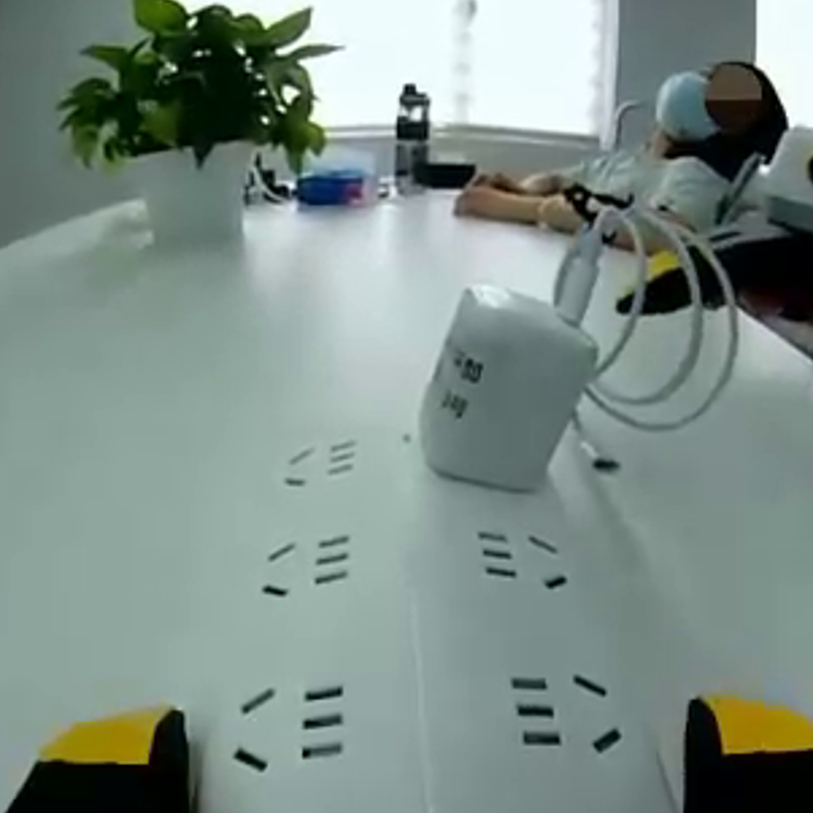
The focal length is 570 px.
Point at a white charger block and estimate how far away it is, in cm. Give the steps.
Location: (509, 384)
Edges: (472, 482), (540, 300)
Apparent size = sqrt((540 - 472)^2 + (482 - 300)^2) = 194 px
Real size: about 5.5 cm
Depth = focal length * real size / apparent size = 570 * 5.5 / 194 = 16.2 cm
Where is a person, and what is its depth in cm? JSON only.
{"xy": [682, 147], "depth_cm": 78.0}
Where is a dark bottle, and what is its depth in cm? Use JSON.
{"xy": [411, 128], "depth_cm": 107.2}
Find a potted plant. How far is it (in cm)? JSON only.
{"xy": [198, 95], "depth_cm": 54.3}
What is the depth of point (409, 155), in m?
1.10
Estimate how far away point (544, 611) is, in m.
0.12
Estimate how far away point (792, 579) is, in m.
0.17
